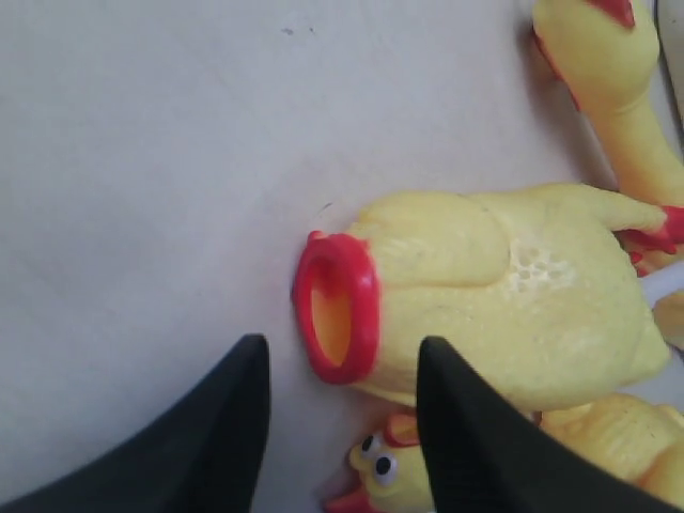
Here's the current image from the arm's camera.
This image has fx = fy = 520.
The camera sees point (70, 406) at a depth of 154 mm.
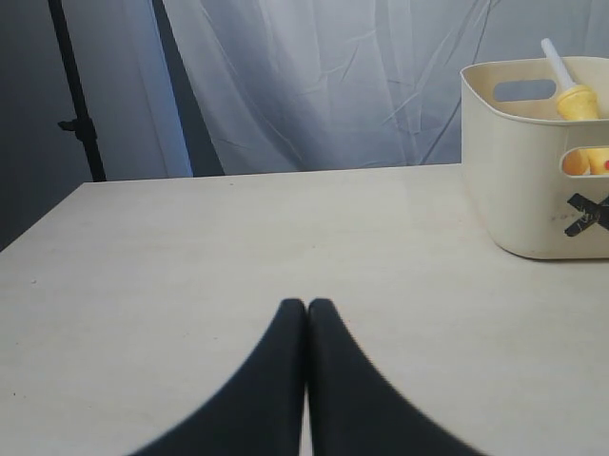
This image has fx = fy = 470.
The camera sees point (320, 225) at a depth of 565 mm.
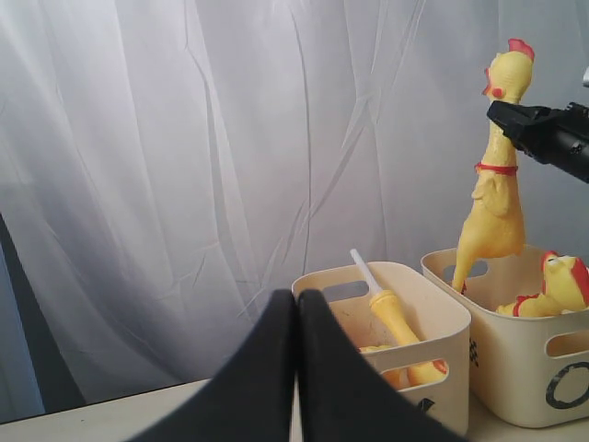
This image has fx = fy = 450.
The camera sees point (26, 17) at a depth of 717 mm.
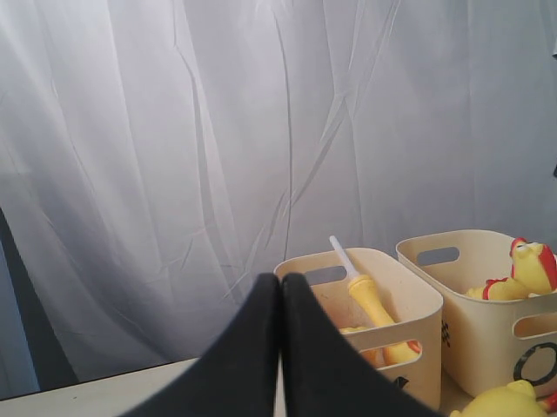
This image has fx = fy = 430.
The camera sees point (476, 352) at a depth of 529 mm.
